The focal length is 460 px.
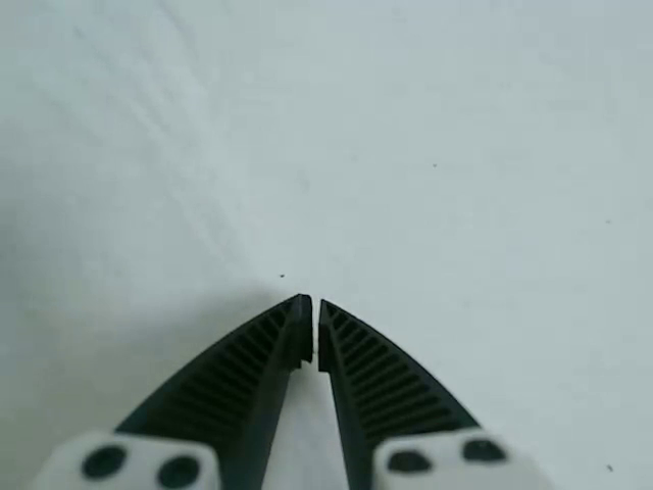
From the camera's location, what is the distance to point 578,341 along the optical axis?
0.14 m

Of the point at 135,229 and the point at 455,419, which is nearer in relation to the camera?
the point at 455,419

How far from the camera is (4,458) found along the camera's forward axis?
130mm

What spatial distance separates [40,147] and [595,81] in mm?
166

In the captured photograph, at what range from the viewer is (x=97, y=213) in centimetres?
13.3

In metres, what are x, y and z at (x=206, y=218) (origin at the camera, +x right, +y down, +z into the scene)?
(-0.038, -0.008, 0.134)

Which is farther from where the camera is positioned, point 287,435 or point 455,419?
point 287,435

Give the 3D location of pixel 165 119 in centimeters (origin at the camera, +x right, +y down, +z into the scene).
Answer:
(-5.0, -3.7, 13.5)

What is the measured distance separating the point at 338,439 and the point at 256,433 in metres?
0.05

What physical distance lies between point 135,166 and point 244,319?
54 mm

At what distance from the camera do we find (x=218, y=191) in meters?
0.14

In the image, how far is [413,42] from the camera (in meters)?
0.14

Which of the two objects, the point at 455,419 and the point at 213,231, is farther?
the point at 213,231

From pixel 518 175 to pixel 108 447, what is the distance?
0.406 ft

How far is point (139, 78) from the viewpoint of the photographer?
135 mm

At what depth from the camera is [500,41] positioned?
0.458 ft

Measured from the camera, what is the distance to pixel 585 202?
13.9 cm

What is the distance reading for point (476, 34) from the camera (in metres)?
0.14

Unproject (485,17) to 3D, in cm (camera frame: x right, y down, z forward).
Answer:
(4.5, -6.9, 14.0)

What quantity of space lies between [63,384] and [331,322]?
0.263 ft

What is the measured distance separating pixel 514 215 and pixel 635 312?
46 millimetres
